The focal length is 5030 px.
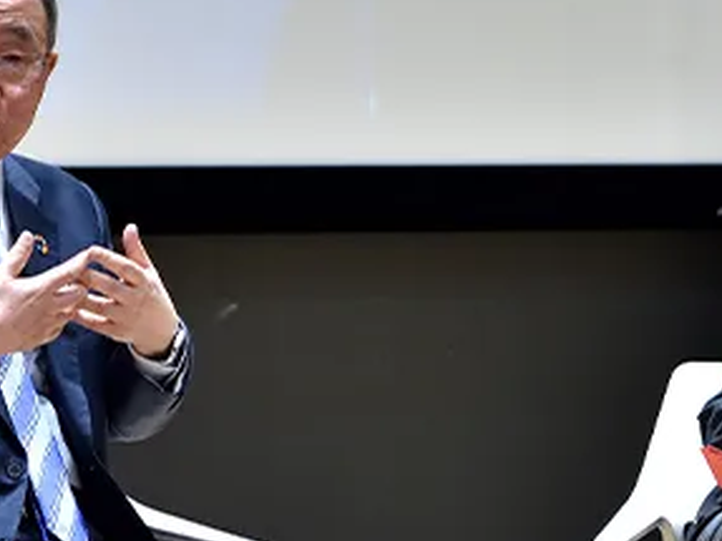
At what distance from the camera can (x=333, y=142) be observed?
9.38 metres

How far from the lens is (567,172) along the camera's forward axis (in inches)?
380

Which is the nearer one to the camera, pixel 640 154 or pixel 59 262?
pixel 59 262

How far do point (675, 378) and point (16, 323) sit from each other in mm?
1977

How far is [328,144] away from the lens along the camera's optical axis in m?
9.38

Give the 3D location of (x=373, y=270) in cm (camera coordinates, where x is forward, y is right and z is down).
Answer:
(961, 2, 0)

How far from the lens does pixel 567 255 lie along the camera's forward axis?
32.5 ft

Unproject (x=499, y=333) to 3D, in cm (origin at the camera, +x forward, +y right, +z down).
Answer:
(984, 27, 12)

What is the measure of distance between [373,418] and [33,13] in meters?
3.29

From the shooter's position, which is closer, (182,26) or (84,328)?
(84,328)

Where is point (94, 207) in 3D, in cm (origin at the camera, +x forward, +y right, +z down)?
(690, -37, -9)

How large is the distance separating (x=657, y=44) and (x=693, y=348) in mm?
656

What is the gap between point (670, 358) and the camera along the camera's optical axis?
1005cm

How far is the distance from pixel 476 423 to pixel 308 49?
916mm

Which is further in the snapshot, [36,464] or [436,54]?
[436,54]

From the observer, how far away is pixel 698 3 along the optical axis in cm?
985

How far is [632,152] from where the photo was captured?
386 inches

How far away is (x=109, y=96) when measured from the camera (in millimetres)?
9081

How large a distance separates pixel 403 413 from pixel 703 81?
2.90 ft

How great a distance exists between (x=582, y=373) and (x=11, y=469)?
12.0ft

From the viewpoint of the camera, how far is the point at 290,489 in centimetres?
954
